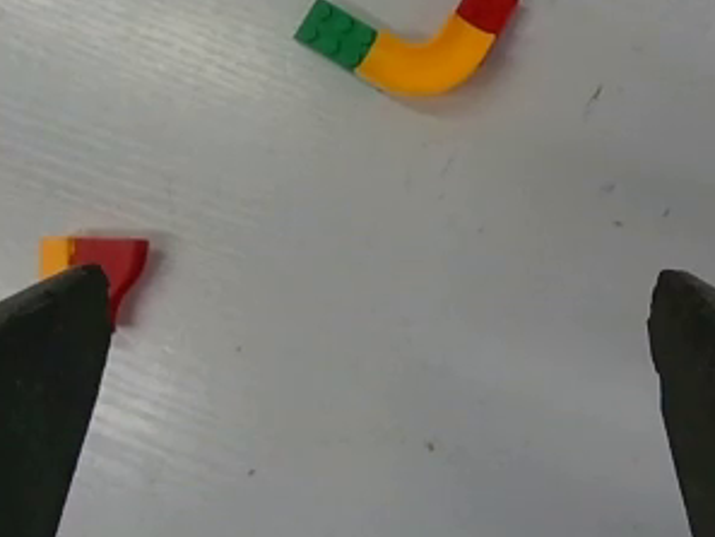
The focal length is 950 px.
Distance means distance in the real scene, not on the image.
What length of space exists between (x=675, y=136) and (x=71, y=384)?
0.22 m

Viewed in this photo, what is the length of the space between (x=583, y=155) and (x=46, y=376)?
8.24 inches

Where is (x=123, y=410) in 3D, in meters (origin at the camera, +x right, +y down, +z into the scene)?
(-0.076, 0.046, 0.319)

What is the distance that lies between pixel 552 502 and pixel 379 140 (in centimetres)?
12.7

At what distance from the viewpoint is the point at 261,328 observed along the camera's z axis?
31.2 cm

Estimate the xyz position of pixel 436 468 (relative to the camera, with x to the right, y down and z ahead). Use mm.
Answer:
(26, 63, 307)

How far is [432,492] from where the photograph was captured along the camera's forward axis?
1.010 feet

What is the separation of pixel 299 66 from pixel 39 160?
3.65 inches

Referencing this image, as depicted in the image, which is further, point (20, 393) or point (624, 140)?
point (624, 140)

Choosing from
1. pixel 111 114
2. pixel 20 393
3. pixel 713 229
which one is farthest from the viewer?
pixel 111 114

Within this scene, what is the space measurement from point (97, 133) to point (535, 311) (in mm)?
155

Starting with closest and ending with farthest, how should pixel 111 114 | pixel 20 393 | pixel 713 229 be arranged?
pixel 20 393 → pixel 713 229 → pixel 111 114

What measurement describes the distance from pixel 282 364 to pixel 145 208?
0.225 ft

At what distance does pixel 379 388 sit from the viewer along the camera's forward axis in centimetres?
30.8

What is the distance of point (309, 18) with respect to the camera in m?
0.30

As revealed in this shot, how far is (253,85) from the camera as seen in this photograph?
12.18 inches

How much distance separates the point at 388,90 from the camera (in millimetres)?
293

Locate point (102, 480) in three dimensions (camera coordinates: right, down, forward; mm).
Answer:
(-83, 68, 321)

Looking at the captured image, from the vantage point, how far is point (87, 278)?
0.14 metres

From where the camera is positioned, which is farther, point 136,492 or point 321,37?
point 136,492

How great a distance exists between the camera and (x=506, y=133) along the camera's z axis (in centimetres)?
30.0

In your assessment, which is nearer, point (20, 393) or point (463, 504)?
point (20, 393)

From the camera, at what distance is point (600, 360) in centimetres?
30.0
